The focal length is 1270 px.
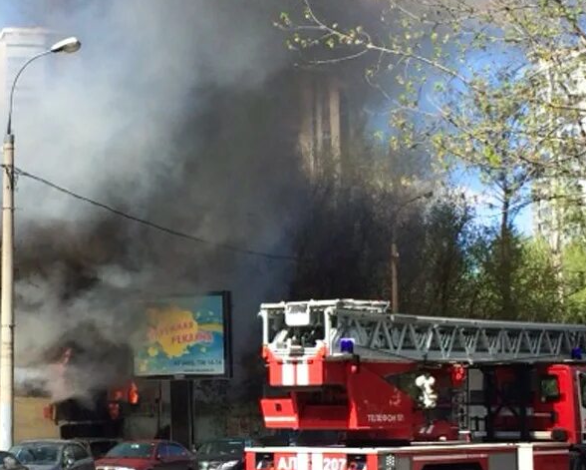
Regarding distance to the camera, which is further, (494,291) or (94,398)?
(494,291)

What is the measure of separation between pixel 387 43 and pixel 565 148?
563cm

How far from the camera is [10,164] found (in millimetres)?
24932

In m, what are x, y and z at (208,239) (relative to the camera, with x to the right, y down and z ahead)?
(-2.59, 0.15, 39.24)

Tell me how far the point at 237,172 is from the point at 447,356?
20.8 meters

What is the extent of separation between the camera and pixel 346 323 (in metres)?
16.3

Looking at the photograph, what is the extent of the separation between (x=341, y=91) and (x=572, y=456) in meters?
19.0

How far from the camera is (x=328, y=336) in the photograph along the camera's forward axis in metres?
16.1

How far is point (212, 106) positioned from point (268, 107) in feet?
5.92

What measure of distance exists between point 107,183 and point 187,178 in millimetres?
2534

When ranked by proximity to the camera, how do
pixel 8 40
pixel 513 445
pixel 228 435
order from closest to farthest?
pixel 513 445 → pixel 8 40 → pixel 228 435

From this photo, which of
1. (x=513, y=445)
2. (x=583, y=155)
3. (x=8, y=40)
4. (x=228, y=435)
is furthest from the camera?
(x=228, y=435)

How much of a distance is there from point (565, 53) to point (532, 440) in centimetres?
982

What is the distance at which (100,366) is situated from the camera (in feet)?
123

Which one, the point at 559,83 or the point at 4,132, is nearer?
the point at 559,83

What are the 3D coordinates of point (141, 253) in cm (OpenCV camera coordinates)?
(-452, 56, 3788)

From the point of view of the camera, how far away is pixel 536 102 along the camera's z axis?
11.5 meters

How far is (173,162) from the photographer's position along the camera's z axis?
3686 centimetres

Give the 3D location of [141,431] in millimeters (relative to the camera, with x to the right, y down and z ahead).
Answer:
(-4730, 6103, 39832)

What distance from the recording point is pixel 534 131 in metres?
11.4

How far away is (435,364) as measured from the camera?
707 inches

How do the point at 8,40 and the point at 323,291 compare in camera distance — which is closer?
the point at 8,40

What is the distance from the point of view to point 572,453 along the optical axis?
66.0ft
